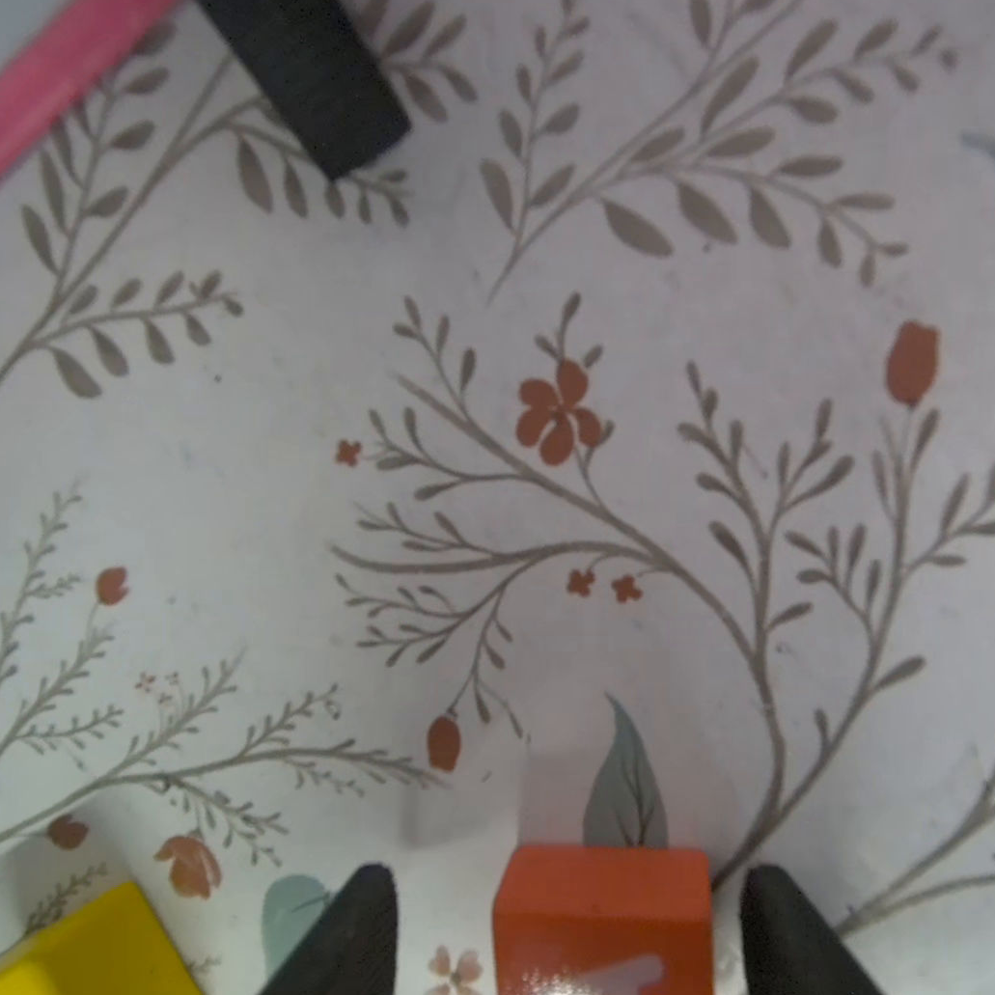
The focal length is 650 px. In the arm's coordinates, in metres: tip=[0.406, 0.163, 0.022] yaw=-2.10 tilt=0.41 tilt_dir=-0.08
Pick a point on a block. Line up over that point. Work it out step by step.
Block: pixel (602, 974)
Going straight down, the gripper lands at: (572, 914)
Error right in the image ~ 0.006 m
Error up in the image ~ -0.002 m
Image right, in the arm's axes = (cos(yaw), sin(yaw)) = (cos(-2.10), sin(-2.10)) = (-0.505, -0.863)
Image up, in the arm's axes = (-sin(yaw), cos(yaw)) = (0.863, -0.505)
Move = error right * image right + error up * image up = 0.006 * (-0.505, -0.863) + (-0.002) * (0.863, -0.505) = (-0.005, -0.004) m
New position = tip + move = (0.406, 0.163) + (-0.005, -0.004) = (0.401, 0.159) m
Length of the move = sqrt((-0.005)**2 + (-0.004)**2) = 0.006 m
Lined up before moving (within 0.02 m)? 0.006 < 0.02, so yes
